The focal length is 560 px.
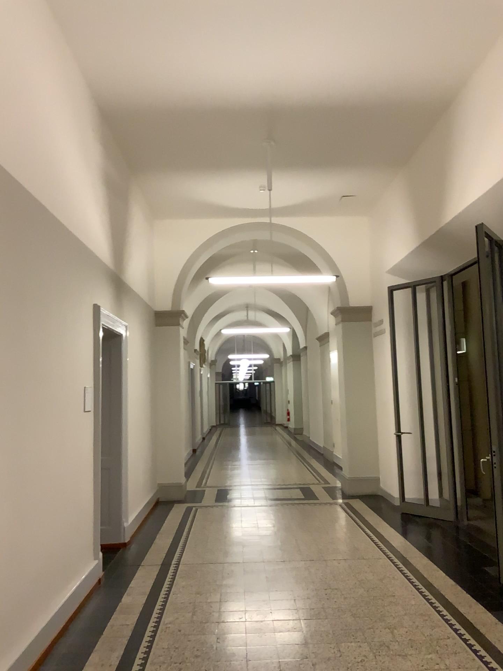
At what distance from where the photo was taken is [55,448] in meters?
3.94

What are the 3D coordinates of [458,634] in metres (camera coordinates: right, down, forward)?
(1.38, 2.03, 3.70)

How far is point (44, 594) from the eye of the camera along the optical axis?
12.0 feet

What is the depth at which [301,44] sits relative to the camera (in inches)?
186

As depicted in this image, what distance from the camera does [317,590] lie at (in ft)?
14.8

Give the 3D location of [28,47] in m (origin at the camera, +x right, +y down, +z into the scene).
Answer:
(-1.45, -1.84, 3.64)

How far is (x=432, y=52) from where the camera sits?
4852 millimetres

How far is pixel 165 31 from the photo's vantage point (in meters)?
4.43

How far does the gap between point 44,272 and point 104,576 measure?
2.76 metres

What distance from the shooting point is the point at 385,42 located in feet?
15.3

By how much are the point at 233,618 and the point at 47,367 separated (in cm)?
224

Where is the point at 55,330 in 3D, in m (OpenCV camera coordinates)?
(-1.41, 0.01, 4.02)

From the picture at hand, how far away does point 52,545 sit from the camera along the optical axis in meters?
3.84

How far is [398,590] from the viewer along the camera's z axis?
4488mm
